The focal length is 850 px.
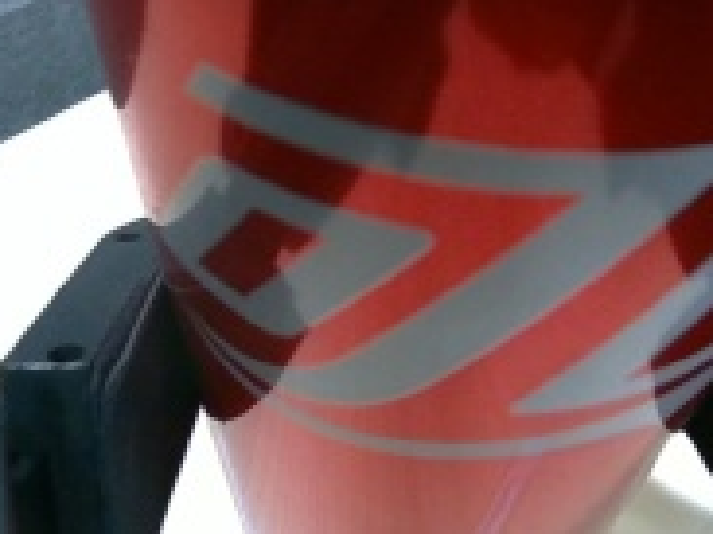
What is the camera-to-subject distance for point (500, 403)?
6.3cm

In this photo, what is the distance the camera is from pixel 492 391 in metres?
0.062

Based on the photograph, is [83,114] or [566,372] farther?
[83,114]

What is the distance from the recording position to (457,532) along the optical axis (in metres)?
0.081

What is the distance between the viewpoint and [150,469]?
8.4 centimetres

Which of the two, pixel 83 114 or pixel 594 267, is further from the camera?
pixel 83 114

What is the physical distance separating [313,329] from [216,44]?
23mm

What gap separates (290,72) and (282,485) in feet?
0.167

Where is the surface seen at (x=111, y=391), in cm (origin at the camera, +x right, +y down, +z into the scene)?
(-2.1, 1.1, 7.4)

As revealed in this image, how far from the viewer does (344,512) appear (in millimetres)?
81

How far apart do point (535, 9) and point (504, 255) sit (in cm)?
1.7

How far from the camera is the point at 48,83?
4.910 feet

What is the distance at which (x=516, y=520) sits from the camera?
80 millimetres

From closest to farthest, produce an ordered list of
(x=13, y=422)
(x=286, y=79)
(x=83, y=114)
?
(x=286, y=79) < (x=13, y=422) < (x=83, y=114)

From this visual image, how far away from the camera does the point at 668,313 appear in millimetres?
58

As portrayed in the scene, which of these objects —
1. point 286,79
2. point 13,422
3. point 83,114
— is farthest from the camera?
point 83,114

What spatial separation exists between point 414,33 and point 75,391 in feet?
0.150

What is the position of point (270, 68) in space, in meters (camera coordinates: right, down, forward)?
(-0.005, -0.011, 0.044)

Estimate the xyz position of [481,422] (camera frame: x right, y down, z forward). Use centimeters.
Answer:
(1.0, 1.2, 6.6)

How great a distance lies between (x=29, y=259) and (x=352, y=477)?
35.3cm

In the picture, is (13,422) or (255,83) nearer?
(255,83)

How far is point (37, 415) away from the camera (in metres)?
0.072

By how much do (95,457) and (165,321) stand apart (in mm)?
17
